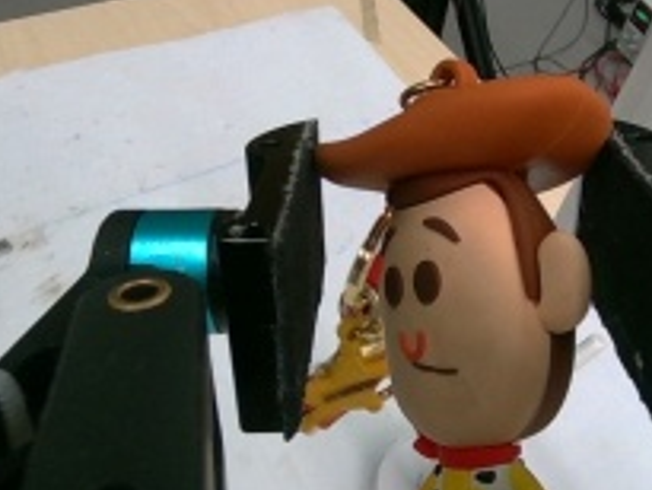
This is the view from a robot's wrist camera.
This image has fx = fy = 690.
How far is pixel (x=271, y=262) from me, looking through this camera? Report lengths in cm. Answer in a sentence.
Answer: The range from the camera to pixel (x=271, y=262) is 8.2 cm.
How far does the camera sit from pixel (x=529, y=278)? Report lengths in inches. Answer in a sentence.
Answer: Measured from the camera, pixel (x=529, y=278) is 3.7 in away.
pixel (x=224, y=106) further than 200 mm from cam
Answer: yes
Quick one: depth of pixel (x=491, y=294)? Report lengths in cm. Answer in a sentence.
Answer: The distance from the camera to pixel (x=491, y=294) is 9.3 cm.
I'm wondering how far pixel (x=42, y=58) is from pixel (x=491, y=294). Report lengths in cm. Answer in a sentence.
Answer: Taking depth into account, pixel (x=491, y=294) and pixel (x=42, y=58) are 49.7 cm apart.
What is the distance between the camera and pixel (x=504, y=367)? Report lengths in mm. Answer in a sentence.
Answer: The camera sees pixel (x=504, y=367) at a depth of 93 mm.
